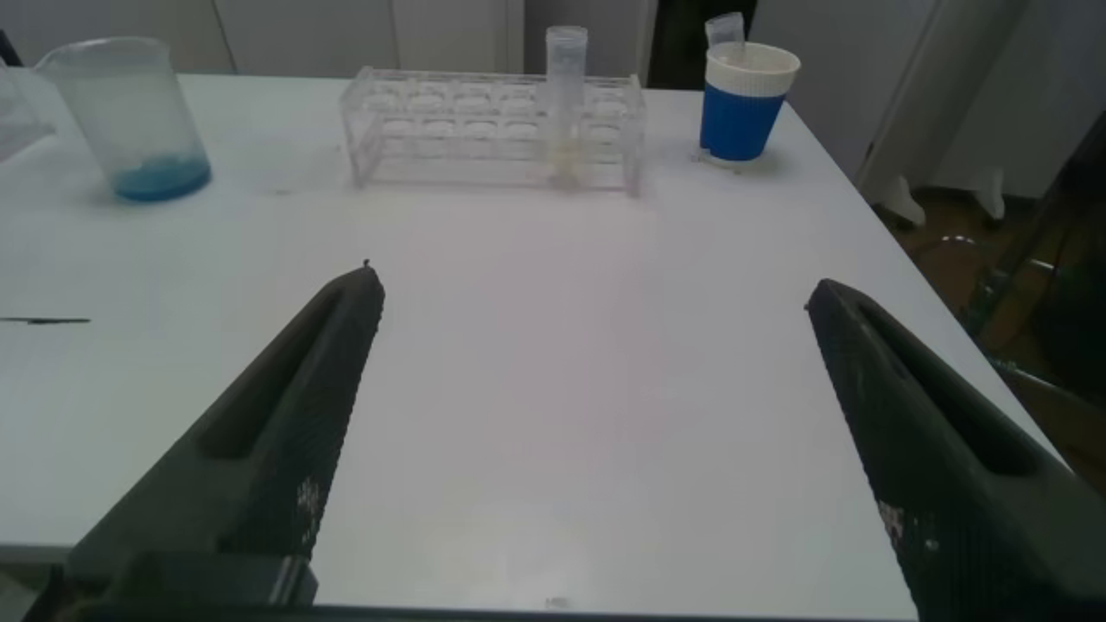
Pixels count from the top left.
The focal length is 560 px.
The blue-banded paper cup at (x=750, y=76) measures 7 centimeters across.
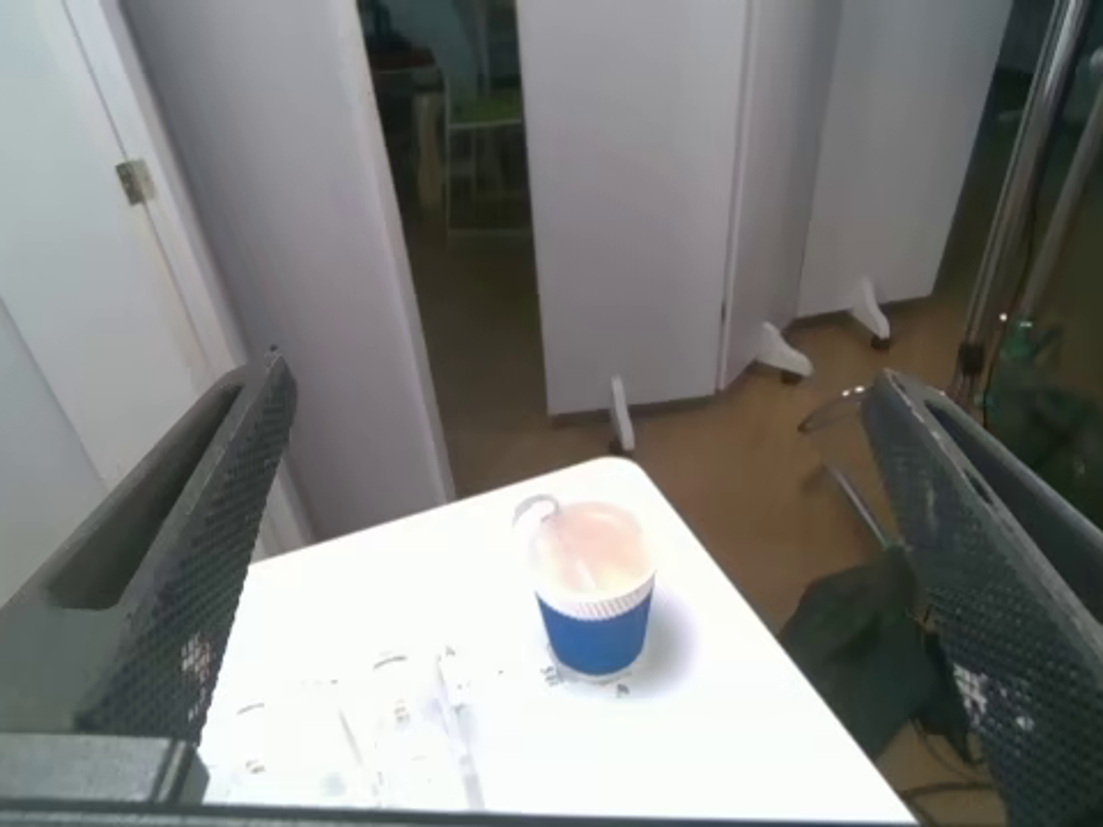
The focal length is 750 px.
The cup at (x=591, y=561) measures 7 centimeters across.
